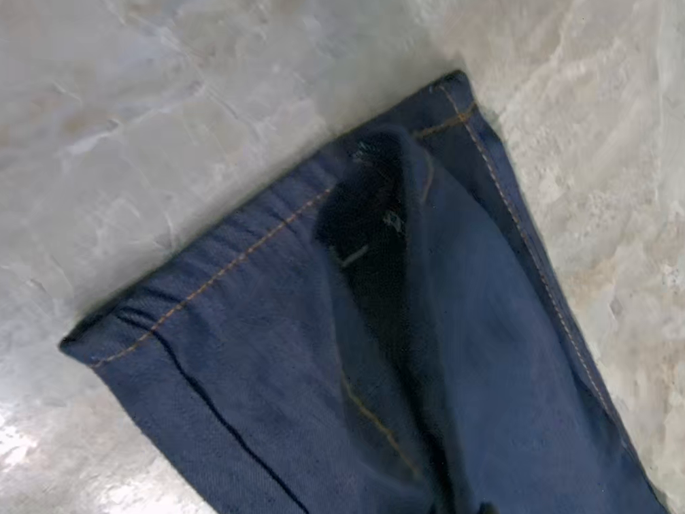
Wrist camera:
What's the distance between the point at <169, 30> and the point at <671, 391> (mm)? A rough figure will do. Number only.
306
How much farther than the point at <47, 491> is the point at <671, 391> from the camera (mm)? A rough figure will do. Number only.
64
Calculate the distance from the point at <47, 491> to the point at <428, 144>. Give it in mm. A rough figure will do. Number only.
172
Can you tell how far the point at <587, 335> is from the camera (mm)? A rough figure will do. Number only.
221
What's the depth to the point at <428, 144> (mm)? A rough figure will do. Number only.
177
What's the extra depth of the point at <613, 101> beyond the point at <169, 30> (mm)? A rough figure will do. Number only.
36
How far off is the point at <363, 43> from whoever took this picture (mm)? A rough figure will do. Number only.
168
